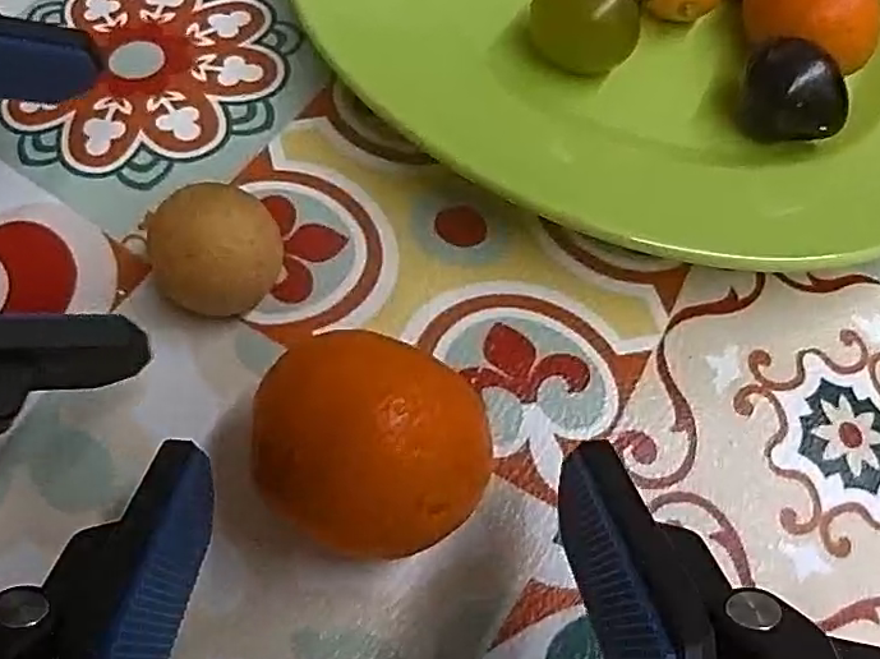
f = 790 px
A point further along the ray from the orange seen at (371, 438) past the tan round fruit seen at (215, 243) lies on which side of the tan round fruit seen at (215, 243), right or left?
left

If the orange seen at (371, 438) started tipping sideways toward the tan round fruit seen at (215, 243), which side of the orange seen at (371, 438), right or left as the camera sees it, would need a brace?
left

